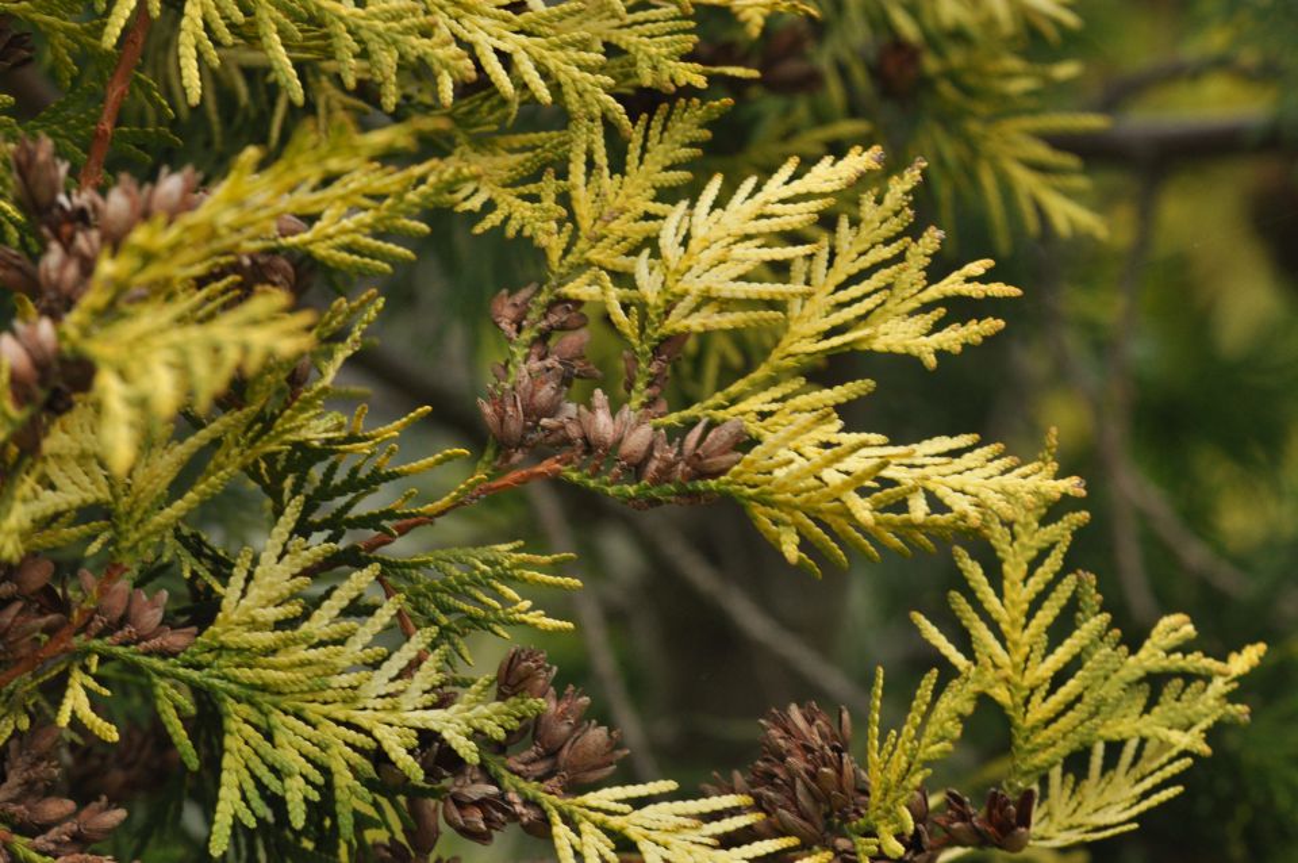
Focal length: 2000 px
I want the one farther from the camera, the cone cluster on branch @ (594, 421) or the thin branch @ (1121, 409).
The thin branch, it's more distant.
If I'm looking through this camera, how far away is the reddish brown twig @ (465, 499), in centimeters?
28.5 centimeters from the camera.
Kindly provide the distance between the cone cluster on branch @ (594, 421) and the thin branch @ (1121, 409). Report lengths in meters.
Roughly 0.314 meters.
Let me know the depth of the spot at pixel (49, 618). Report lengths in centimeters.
Its depth is about 27.0 centimeters.
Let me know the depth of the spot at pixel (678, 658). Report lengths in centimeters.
Somewhere near 63.9 centimeters.
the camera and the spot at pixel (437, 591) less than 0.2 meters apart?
No.
